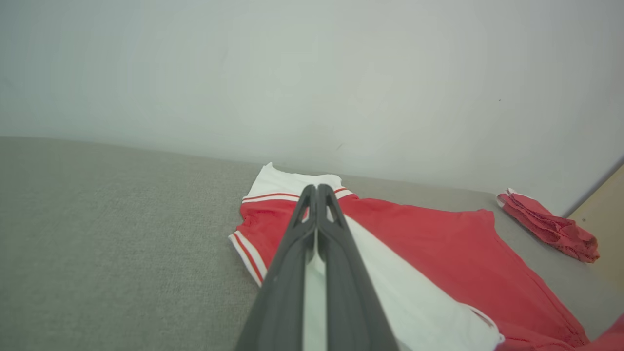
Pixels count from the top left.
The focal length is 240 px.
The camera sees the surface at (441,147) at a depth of 64 centimetres.
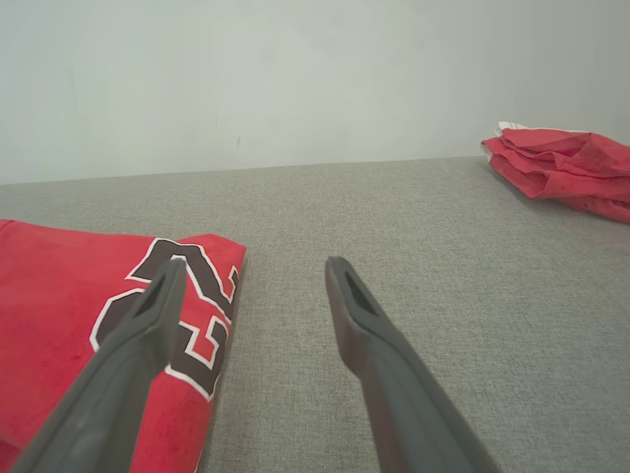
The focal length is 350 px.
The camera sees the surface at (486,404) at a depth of 18 centimetres.
